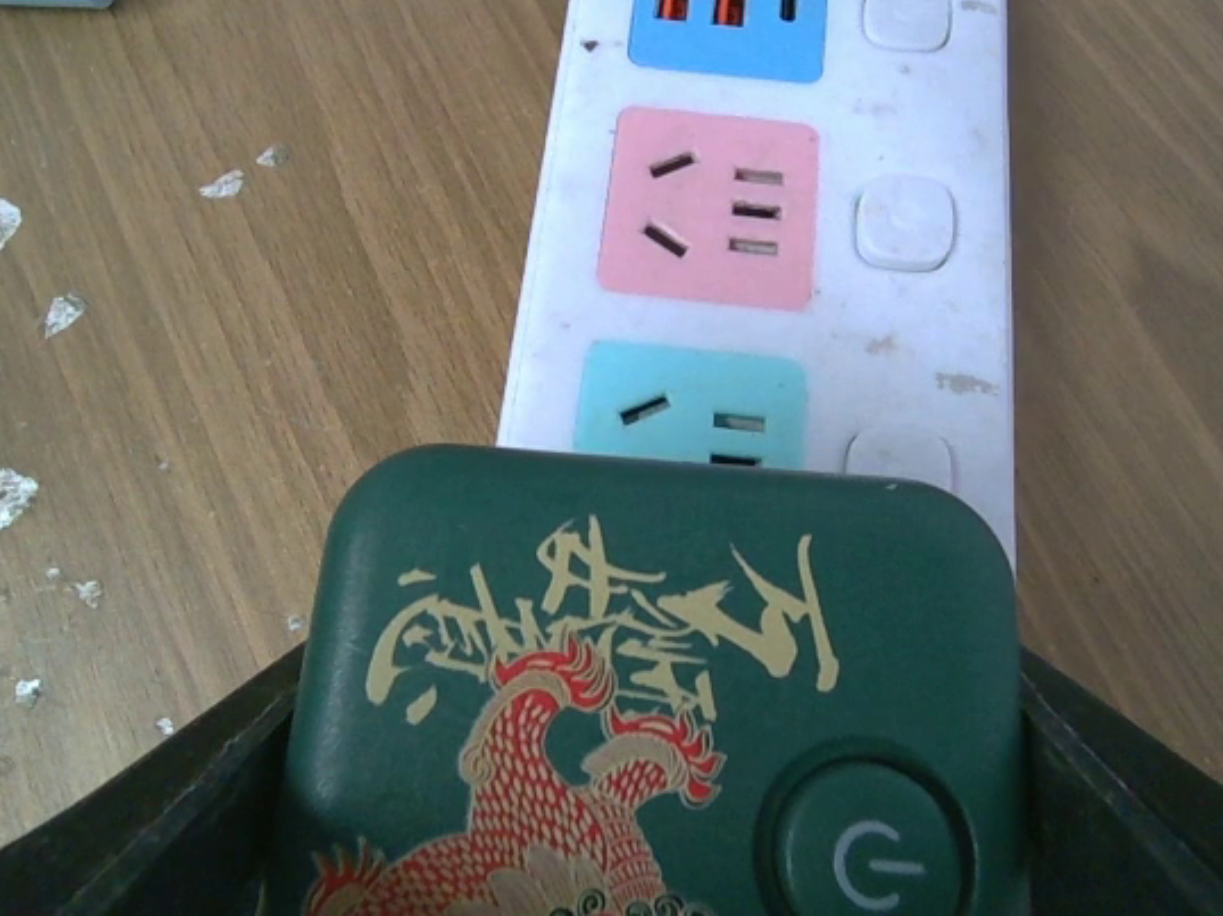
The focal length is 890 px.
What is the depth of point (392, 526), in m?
0.069
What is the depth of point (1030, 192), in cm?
18.0
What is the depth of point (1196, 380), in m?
0.168
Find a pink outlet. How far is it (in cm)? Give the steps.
Position in the image: (710, 194)
Opposite edges: (608, 197), (814, 219)
Span in the image = sqrt((814 - 608)**2 + (219 - 197)**2) = 207 px
True span ~ 3.3 cm
Distance = focal length * true span / span in the image = 890 * 3.3 / 207 = 14.2 cm
